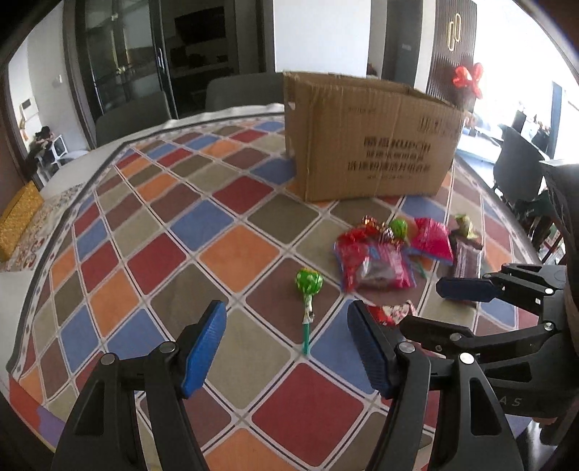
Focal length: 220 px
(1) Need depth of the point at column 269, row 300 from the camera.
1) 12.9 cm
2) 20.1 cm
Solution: 2
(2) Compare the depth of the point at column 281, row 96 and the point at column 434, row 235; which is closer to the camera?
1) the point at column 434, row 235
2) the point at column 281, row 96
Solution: 1
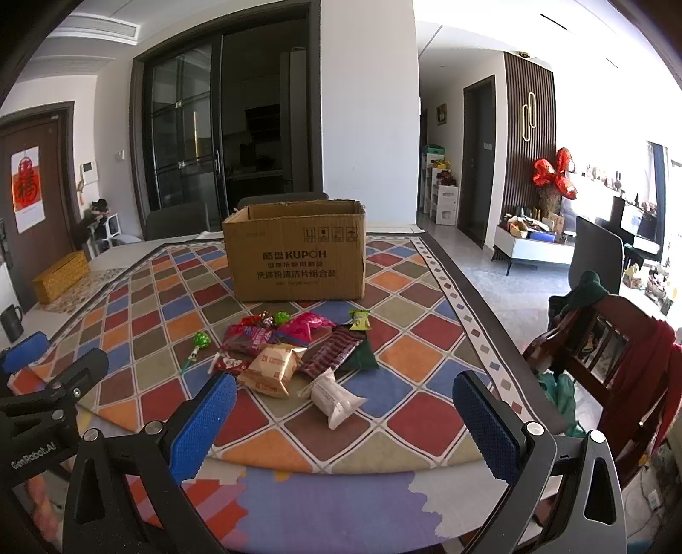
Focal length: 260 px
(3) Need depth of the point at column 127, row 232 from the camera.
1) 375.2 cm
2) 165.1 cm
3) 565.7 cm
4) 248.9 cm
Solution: 2
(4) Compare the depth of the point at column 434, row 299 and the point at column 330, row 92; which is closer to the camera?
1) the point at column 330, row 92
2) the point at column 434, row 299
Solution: 2
